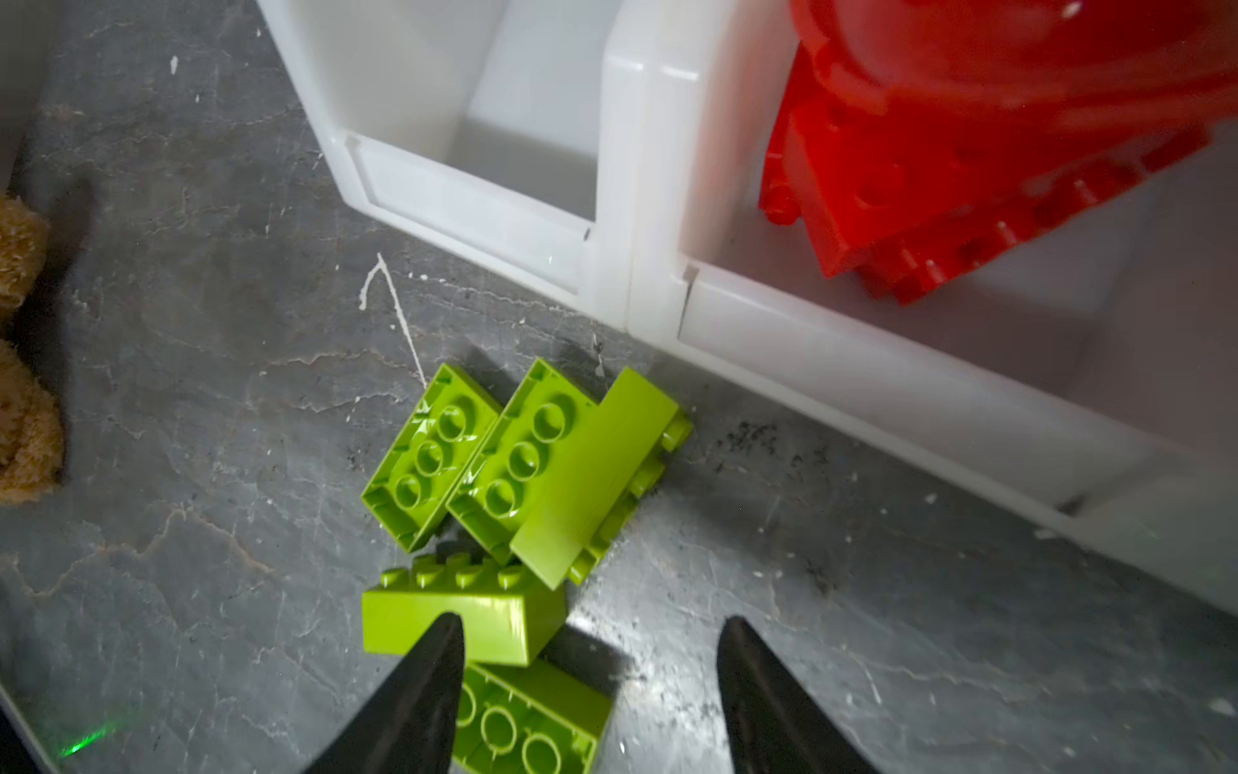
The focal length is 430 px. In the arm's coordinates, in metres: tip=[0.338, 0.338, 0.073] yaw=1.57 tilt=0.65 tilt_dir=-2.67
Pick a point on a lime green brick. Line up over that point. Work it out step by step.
Lime green brick: at (505, 482)
Going straight down, the gripper lands at: (646, 558)
Gap right in the picture ≈ -0.047 m
Gap up in the picture ≈ 0.025 m
Picture right, in the arm's axes = (cos(yaw), sin(yaw)) = (cos(1.57), sin(1.57)) = (0.001, 1.000)
Picture up, in the arm's axes = (-sin(yaw), cos(yaw)) = (-1.000, 0.001)
Move = gap right × picture right + gap up × picture up = -0.047 × (0.001, 1.000) + 0.025 × (-1.000, 0.001) = (-0.025, -0.047) m
Goal = tip + move = (0.338, 0.338) + (-0.025, -0.047) = (0.313, 0.291) m
Length of the move = √((-0.025)² + (-0.047)²) = 0.053 m
Lined up already (within 0.02 m)? 0.053 ≥ 0.02, so no
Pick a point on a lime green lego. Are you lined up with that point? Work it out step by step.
Lime green lego: at (453, 417)
Going straight down, the gripper lands at: (646, 558)
Gap right in the picture ≈ -0.073 m
Gap up in the picture ≈ 0.046 m
Picture right, in the arm's axes = (cos(yaw), sin(yaw)) = (cos(1.57), sin(1.57)) = (0.001, 1.000)
Picture up, in the arm's axes = (-sin(yaw), cos(yaw)) = (-1.000, 0.001)
Move = gap right × picture right + gap up × picture up = -0.073 × (0.001, 1.000) + 0.046 × (-1.000, 0.001) = (-0.046, -0.073) m
Goal = tip + move = (0.338, 0.338) + (-0.046, -0.073) = (0.292, 0.265) m
Length of the move = √((-0.046)² + (-0.073)²) = 0.086 m
Lined up (within 0.02 m)? 0.086 ≥ 0.02, so no
